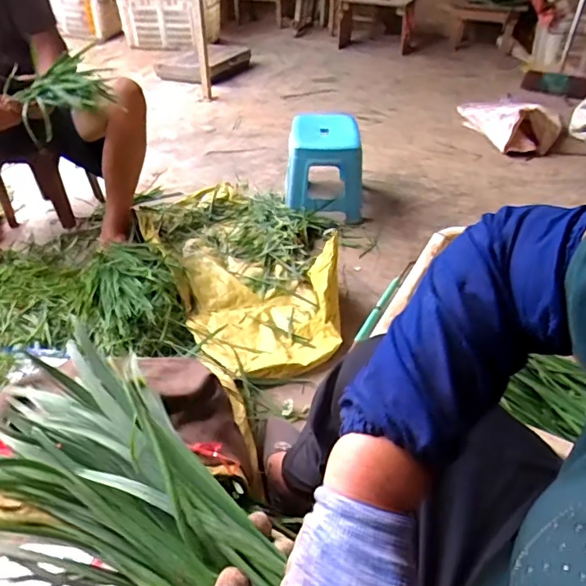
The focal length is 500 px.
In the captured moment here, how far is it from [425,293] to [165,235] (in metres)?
1.345

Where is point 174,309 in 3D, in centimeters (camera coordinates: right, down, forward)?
(-30.0, 4.0, 125.5)

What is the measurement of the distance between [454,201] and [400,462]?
1.724 m

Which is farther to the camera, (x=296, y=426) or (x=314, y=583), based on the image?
(x=296, y=426)

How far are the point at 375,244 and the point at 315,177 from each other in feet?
1.609

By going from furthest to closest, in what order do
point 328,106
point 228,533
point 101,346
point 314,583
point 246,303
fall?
point 328,106 > point 246,303 > point 101,346 > point 228,533 > point 314,583

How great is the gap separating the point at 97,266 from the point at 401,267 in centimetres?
88.1

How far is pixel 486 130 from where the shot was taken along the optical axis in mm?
2298

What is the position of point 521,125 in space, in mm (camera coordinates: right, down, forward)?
(993, -726, 2185)

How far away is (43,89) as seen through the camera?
1.044m

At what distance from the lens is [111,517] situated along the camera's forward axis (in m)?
0.376

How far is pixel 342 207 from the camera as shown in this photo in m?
1.668

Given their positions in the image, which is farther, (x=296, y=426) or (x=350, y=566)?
(x=296, y=426)

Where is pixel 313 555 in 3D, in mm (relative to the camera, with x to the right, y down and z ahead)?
(14, 174, 330)

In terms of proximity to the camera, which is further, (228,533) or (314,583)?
(228,533)

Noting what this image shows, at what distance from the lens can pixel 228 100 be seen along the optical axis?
267.7cm

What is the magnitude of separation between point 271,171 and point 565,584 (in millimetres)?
1901

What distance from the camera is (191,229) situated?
64.72 inches

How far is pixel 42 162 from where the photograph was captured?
57.26 inches

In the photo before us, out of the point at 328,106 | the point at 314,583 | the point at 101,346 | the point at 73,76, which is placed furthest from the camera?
the point at 328,106

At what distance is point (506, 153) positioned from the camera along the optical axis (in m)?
2.187

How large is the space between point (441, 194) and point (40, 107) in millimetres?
1421

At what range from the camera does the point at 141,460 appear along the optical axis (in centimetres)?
38.3
